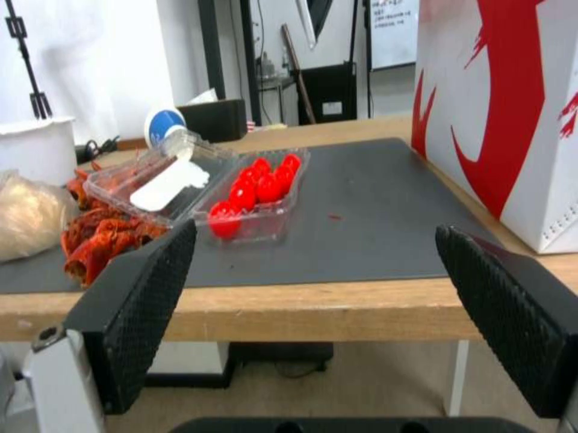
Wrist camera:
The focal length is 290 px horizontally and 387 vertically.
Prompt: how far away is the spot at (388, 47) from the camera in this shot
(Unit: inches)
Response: 92.6 in.

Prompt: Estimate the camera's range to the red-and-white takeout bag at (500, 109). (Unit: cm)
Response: 23.9 cm.

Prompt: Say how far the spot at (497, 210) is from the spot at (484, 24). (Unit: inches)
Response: 4.7 in.

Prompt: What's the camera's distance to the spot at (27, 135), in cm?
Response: 48.7 cm.

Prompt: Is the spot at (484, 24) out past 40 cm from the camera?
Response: No.

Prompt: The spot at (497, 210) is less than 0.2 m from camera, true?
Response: No.

